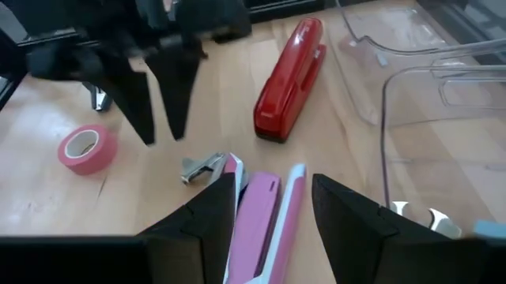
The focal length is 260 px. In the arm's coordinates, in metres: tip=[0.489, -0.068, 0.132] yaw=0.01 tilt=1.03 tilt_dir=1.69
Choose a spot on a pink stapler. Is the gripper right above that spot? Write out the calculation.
Pink stapler: at (266, 221)
Spot straight below the gripper: (290, 254)
Error right in the picture ≈ -0.018 m
Error up in the picture ≈ 0.026 m
Picture right, in the arm's axes = (cos(yaw), sin(yaw)) = (cos(0.01), sin(0.01)) = (1.000, 0.010)
Picture up, in the arm's axes = (-sin(yaw), cos(yaw)) = (-0.010, 1.000)
Move = error right · picture right + error up · picture up = -0.018 · (1.000, 0.010) + 0.026 · (-0.010, 1.000) = (-0.018, 0.026) m
New position = tip + move = (0.489, -0.068) + (-0.018, 0.026) = (0.471, -0.042) m
Length of the move = √((-0.018)² + 0.026²) = 0.032 m
Lined up (within 0.02 m)? 0.032 ≥ 0.02, so no
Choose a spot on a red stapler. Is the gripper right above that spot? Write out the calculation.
Red stapler: at (288, 84)
Spot straight below the gripper: (290, 254)
Error right in the picture ≈ 0.014 m
Error up in the picture ≈ 0.169 m
Picture right, in the arm's axes = (cos(yaw), sin(yaw)) = (cos(0.01), sin(0.01)) = (1.000, 0.010)
Picture up, in the arm's axes = (-sin(yaw), cos(yaw)) = (-0.010, 1.000)
Move = error right · picture right + error up · picture up = 0.014 · (1.000, 0.010) + 0.169 · (-0.010, 1.000) = (0.012, 0.169) m
New position = tip + move = (0.489, -0.068) + (0.012, 0.169) = (0.501, 0.101) m
Length of the move = √(0.012² + 0.169²) = 0.169 m
Lined up (within 0.02 m)? 0.169 ≥ 0.02, so no
